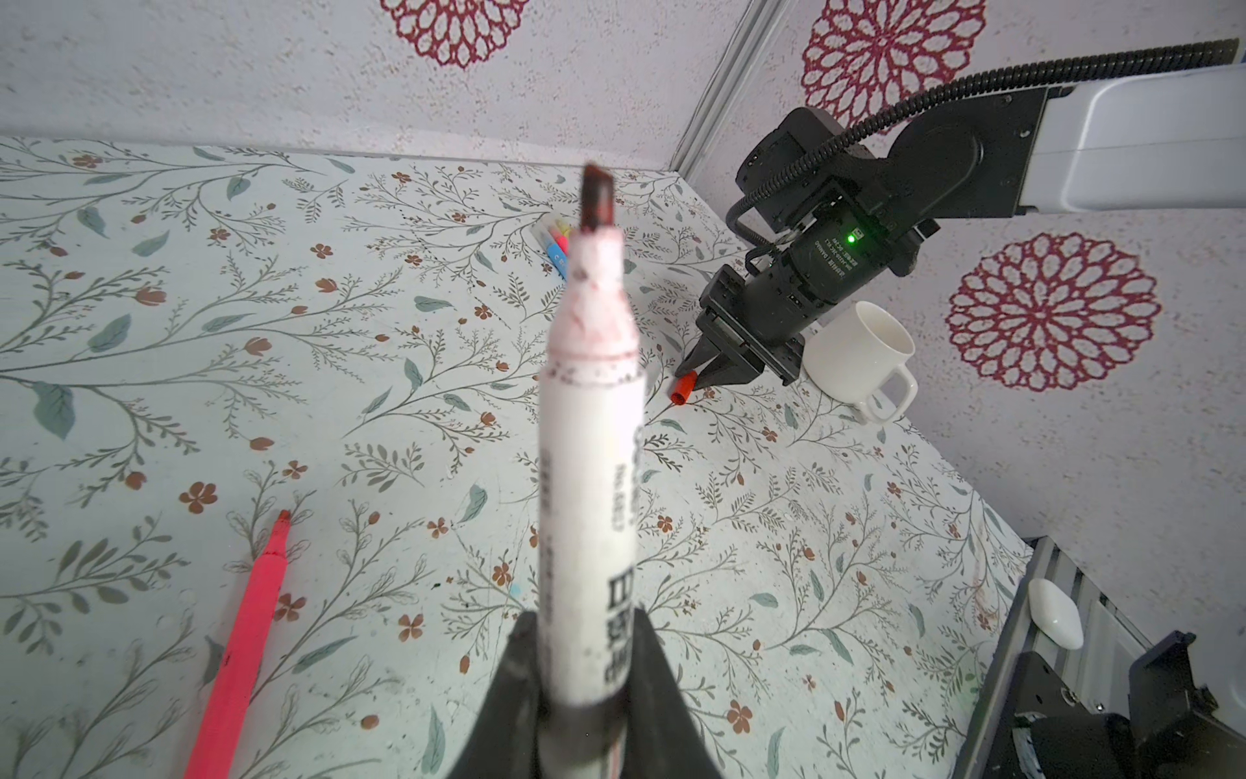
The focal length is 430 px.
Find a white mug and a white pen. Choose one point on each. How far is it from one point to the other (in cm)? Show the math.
White mug: pixel (858, 350), depth ≈ 49.5 cm
White pen: pixel (590, 374), depth ≈ 5.8 cm
Gap in the image plane ≈ 31.2 cm
Depth gap = 49.5 - 5.8 = 43.7 cm
Straight-line distance = sqrt(gap in the image plane^2 + depth gap^2) = sqrt(31.2^2 + 43.7^2) = 53.7 cm
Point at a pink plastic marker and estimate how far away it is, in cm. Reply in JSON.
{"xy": [244, 650], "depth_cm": 20.8}
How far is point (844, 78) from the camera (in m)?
0.610
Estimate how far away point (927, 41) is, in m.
0.536
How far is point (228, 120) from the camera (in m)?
0.426
